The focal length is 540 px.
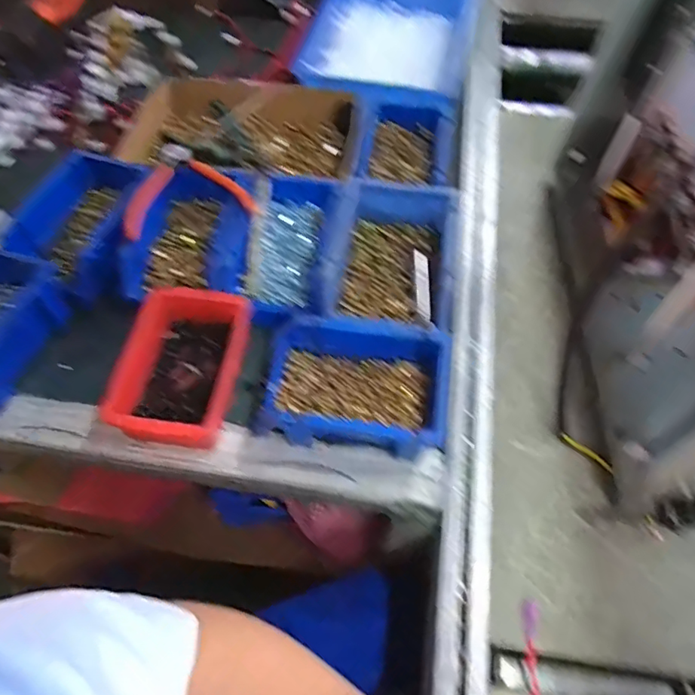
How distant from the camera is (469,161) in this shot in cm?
73.3

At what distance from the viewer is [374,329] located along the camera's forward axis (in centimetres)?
48.6

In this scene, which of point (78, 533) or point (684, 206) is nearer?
point (684, 206)

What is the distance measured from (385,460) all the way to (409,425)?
0.037 metres

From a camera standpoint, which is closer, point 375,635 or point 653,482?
point 653,482

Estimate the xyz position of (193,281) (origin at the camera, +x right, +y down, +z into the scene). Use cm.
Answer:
(-16.3, -7.0, 57.2)

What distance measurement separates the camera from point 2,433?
0.492 metres

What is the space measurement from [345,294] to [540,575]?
318 mm

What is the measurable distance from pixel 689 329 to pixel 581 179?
0.822 feet

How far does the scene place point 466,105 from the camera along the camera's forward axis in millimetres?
794

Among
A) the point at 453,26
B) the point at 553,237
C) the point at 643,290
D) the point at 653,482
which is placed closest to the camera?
the point at 653,482

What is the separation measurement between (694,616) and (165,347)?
0.539 meters

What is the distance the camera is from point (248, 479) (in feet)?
1.570

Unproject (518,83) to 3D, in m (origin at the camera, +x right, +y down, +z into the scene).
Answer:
(0.277, -0.426, 0.873)

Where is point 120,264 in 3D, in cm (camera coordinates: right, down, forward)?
(-22.6, -8.3, 53.8)

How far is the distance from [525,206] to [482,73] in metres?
0.297

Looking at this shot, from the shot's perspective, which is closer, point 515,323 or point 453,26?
point 515,323

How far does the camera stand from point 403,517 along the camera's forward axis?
478mm

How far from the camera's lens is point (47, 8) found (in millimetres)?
841

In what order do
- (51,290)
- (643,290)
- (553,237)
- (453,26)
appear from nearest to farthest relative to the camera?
(51,290), (643,290), (553,237), (453,26)

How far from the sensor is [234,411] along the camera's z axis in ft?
1.716

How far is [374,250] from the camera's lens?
59.6 cm

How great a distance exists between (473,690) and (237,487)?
0.824 feet
